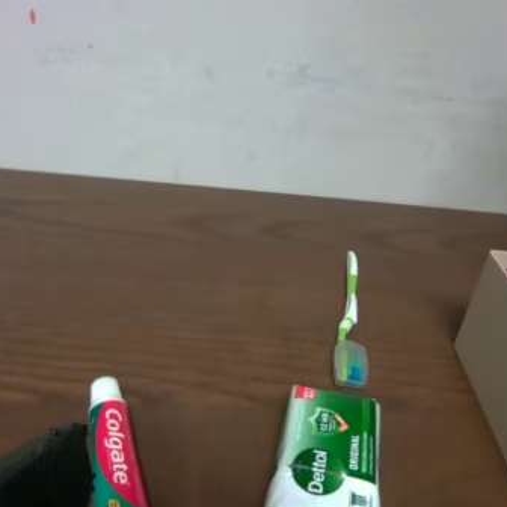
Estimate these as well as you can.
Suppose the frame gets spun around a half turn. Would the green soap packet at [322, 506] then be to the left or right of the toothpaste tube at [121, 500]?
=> Left.
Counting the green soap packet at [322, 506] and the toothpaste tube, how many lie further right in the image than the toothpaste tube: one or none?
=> One.
